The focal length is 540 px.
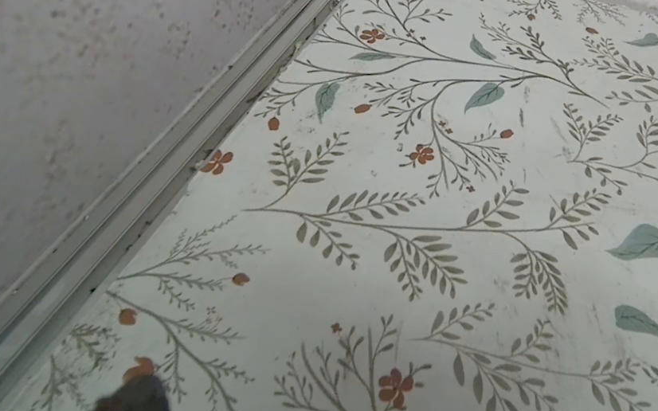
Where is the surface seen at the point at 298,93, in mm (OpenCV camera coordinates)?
(-17, -63, 323)

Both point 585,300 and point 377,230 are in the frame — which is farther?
point 377,230

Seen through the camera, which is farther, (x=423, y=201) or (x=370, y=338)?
(x=423, y=201)

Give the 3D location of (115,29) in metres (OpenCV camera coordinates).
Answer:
(-0.117, -0.094, 0.318)

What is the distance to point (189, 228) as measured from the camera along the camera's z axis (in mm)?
273

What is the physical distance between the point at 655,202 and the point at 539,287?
8.2 centimetres

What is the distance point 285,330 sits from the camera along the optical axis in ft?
0.777

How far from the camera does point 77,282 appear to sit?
0.989 feet

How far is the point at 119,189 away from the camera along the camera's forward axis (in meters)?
0.357

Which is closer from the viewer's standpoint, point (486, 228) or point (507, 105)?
point (486, 228)

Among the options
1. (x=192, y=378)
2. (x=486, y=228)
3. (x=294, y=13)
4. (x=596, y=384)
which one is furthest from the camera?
(x=294, y=13)

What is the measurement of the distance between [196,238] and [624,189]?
0.693 feet

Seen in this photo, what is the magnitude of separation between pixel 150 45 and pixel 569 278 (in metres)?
0.272

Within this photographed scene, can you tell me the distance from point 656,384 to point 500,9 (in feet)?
0.830

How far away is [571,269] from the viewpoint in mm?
236

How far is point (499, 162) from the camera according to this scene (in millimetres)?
277

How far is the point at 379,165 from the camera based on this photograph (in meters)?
0.284

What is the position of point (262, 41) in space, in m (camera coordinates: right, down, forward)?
(-0.051, -0.124, 0.431)

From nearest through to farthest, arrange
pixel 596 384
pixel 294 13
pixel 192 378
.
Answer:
1. pixel 596 384
2. pixel 192 378
3. pixel 294 13

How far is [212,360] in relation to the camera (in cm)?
23.4

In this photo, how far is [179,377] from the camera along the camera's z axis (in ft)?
0.760

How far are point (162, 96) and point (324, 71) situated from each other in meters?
0.109

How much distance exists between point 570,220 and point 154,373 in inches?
7.39
